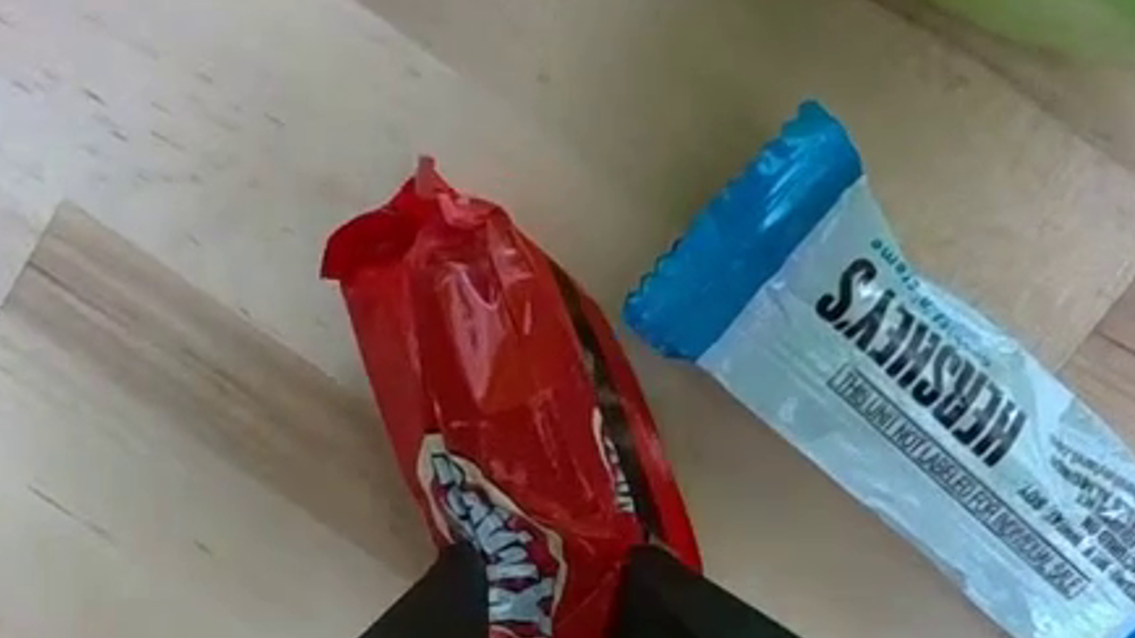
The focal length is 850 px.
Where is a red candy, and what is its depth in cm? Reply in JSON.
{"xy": [513, 411], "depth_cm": 10.0}
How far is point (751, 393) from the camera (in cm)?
10.6
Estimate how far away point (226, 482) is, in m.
0.125
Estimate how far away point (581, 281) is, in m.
0.118
